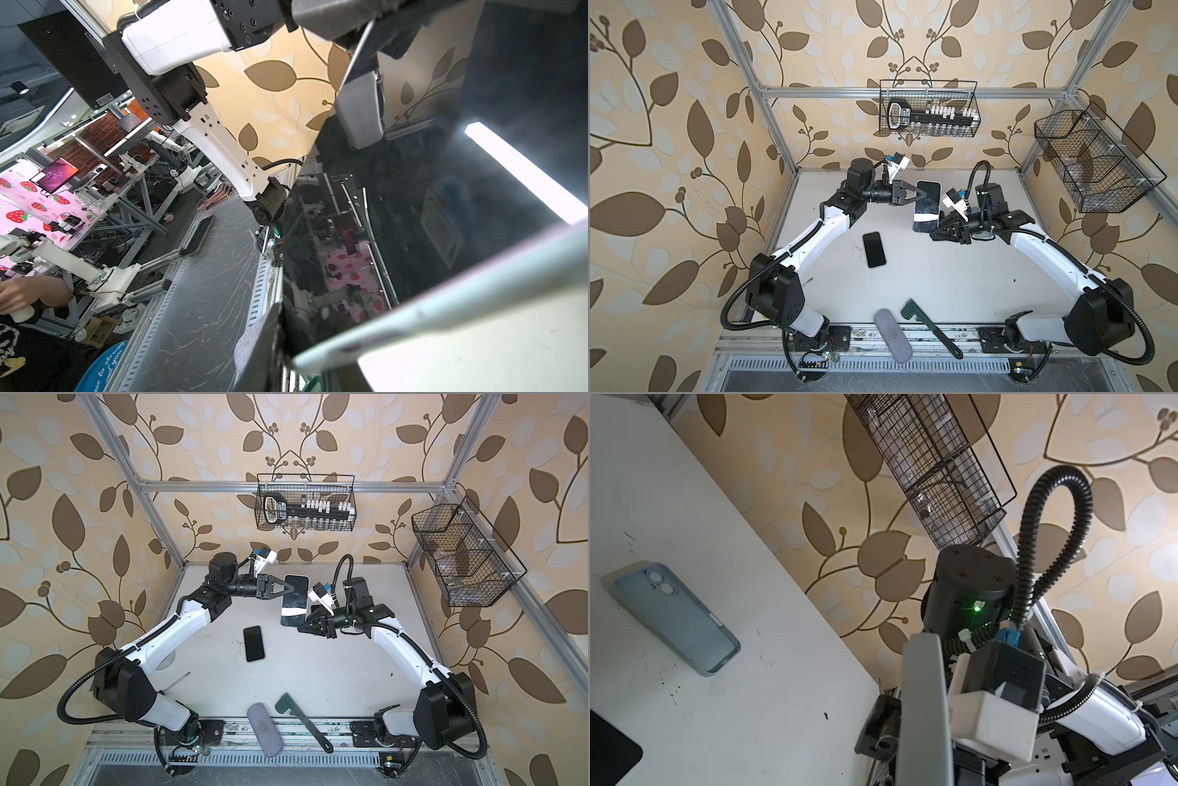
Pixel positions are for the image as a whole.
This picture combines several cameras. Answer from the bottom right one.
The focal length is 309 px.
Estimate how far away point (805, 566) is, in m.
0.713
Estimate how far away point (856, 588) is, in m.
0.721
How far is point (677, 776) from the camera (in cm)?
33.5
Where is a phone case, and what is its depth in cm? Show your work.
Position in the image: (675, 618)
Edges: (652, 633), (692, 592)
Apparent size = √((692 - 652)² + (633 - 592)²) = 57 px
True size ≈ 7.8 cm
Depth = focal length × true size / apparent size = 309 × 7.8 / 57 = 42.3 cm
